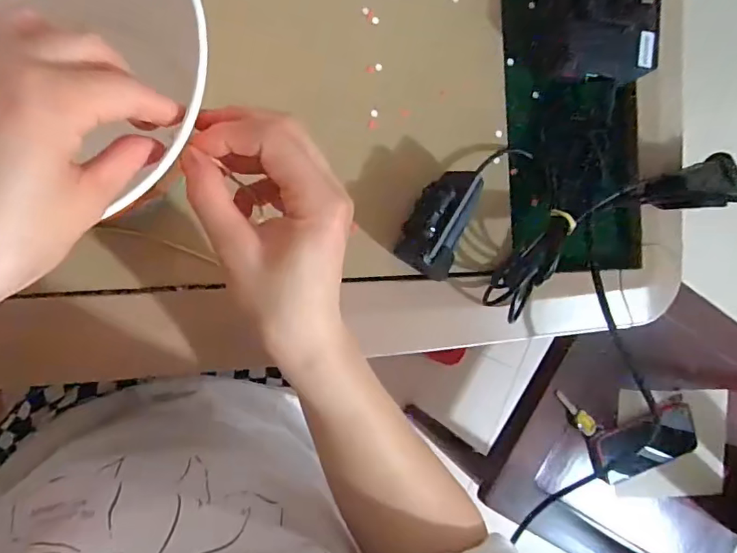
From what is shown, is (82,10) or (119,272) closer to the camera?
(82,10)

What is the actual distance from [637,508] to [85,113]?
1.07m

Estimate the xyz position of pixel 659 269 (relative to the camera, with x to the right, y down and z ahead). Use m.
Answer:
(0.230, -0.006, 0.422)

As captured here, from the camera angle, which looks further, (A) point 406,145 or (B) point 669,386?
(B) point 669,386

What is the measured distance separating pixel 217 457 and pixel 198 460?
0.01m

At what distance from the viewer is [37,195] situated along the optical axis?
16.2 centimetres

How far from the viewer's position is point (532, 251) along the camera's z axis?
385mm

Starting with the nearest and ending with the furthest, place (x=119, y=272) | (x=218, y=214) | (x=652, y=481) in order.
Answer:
1. (x=218, y=214)
2. (x=119, y=272)
3. (x=652, y=481)

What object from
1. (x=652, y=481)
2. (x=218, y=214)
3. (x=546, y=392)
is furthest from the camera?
(x=652, y=481)

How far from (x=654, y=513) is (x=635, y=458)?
0.346ft

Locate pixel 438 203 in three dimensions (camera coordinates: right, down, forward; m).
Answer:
(0.048, -0.050, 0.355)

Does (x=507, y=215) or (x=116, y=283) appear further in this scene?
(x=507, y=215)

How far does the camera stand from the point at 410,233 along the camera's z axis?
0.37 metres

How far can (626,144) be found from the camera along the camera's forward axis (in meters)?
0.41

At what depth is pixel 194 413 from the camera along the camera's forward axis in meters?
0.42

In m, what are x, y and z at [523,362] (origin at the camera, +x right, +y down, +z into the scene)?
(0.345, 0.193, 1.173)

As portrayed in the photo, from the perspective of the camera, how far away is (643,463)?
889 mm

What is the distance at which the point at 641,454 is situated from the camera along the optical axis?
2.890ft

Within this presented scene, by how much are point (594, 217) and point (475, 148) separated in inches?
3.97

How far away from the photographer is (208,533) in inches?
11.22

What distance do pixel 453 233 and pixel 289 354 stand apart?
0.522 feet

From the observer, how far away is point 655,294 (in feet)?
1.43

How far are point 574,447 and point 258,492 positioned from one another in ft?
1.89
